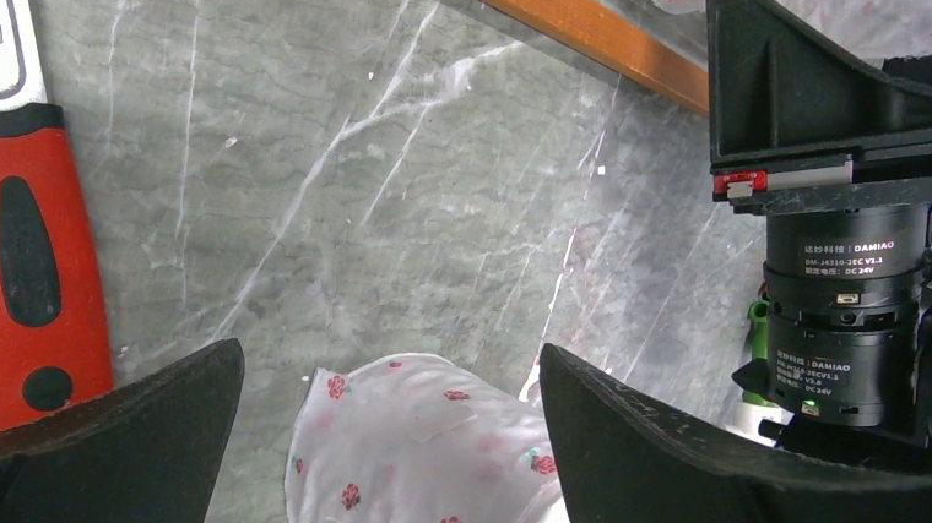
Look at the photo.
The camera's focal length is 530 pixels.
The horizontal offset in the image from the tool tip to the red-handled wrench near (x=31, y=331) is 4 in to the left.
